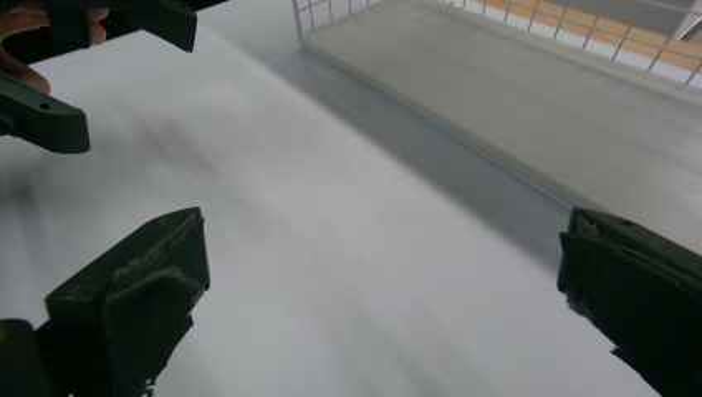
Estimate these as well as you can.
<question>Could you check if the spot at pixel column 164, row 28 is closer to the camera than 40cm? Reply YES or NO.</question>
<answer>YES.</answer>
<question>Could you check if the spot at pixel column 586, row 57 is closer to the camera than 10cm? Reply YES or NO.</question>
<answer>NO.</answer>
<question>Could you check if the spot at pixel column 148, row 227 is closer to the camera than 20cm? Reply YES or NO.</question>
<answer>YES.</answer>
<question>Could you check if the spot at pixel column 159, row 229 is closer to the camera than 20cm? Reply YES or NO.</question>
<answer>YES.</answer>
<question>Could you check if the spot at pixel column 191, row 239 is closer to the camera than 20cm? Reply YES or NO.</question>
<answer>YES.</answer>
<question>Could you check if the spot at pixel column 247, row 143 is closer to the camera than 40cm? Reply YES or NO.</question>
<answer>YES.</answer>
